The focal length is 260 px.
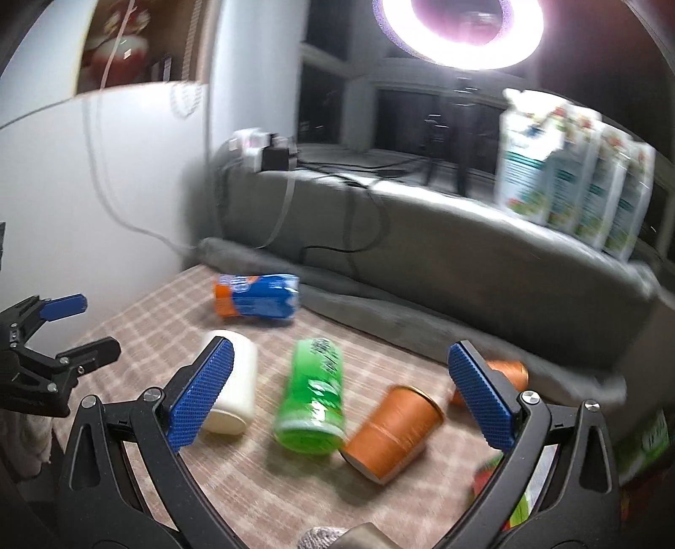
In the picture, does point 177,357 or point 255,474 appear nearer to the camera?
point 255,474

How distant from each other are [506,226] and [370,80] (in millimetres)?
963

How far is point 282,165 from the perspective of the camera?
16.11 inches

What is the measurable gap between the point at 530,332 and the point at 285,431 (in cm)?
32.7

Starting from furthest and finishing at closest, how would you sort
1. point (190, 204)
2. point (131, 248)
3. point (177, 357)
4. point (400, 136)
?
1. point (400, 136)
2. point (190, 204)
3. point (131, 248)
4. point (177, 357)

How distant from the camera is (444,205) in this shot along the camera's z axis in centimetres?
30.0

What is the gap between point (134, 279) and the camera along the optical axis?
40.7 centimetres

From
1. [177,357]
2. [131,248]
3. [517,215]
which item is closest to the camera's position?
[177,357]

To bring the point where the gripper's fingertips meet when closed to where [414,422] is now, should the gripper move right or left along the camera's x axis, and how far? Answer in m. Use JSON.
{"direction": "right", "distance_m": 0.063}

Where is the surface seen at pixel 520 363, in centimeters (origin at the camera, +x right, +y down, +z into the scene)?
(21.0, 11.3, 23.4)

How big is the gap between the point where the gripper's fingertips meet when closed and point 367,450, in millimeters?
121

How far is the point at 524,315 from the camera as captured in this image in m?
0.280

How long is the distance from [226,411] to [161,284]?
13.94 inches

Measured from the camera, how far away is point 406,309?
0.345m

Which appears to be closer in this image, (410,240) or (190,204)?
(410,240)

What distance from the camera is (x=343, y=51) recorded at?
80.6 cm

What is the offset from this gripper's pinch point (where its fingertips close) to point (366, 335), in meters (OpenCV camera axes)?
(0.037, 0.063, 0.235)

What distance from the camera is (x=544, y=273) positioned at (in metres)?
0.249

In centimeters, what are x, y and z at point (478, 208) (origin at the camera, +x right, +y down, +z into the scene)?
(17.6, -7.4, 29.4)

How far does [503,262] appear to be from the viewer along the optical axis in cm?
27.5

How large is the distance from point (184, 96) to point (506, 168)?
0.614 metres

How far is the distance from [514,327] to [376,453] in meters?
0.253

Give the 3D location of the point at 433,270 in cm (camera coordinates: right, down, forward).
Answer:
(12.3, 0.6, 32.8)

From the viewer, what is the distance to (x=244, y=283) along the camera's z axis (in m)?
0.350

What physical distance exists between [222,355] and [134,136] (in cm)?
47.5

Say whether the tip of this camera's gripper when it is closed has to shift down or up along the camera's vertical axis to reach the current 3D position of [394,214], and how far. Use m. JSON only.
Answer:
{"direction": "up", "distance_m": 0.104}
